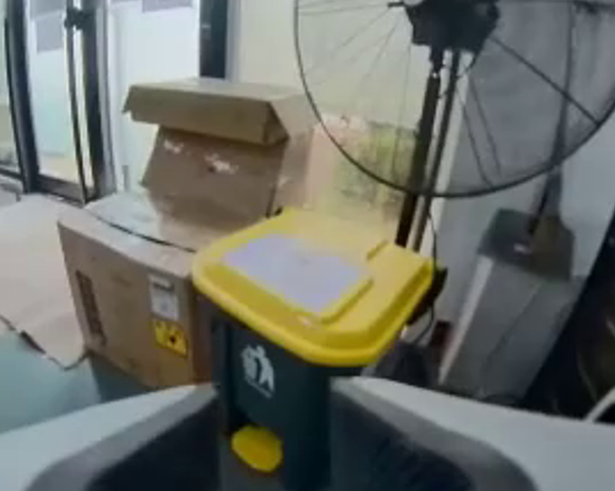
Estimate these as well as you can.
ok so pixel 161,246 and pixel 69,363, which one is further away from the camera in this shot

pixel 69,363

Need depth of pixel 285,274 from the camera. In cm, please.

57.6 centimeters

Determine the distance from pixel 212,88 to pixel 285,274. In cm, please.

69.9 centimeters

what is distance of pixel 49,150 to the camera
In cm, please.

188.8 centimeters

What's the camera depth reading for pixel 212,88, in cm?

96.0 centimeters

